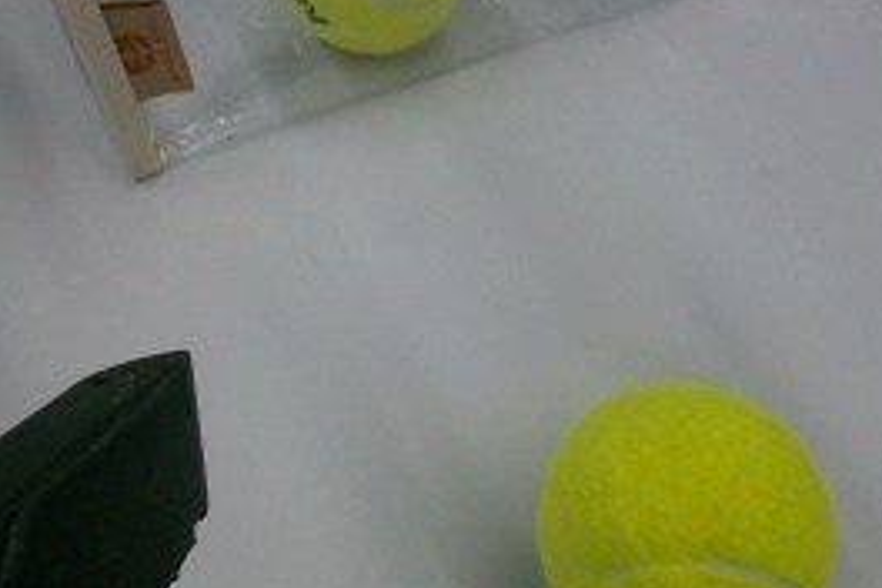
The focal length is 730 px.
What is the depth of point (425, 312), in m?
0.230
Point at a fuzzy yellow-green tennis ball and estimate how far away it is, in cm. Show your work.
Location: (686, 529)
Edges: (539, 531), (836, 531)
Span in pixels = 836 − 539 = 297 px
Actual span ≈ 6.2 cm
Depth = focal length × actual span ÷ span in pixels = 730 × 6.2 ÷ 297 = 15.2 cm
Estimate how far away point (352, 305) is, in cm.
23.0
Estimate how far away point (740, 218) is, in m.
0.250
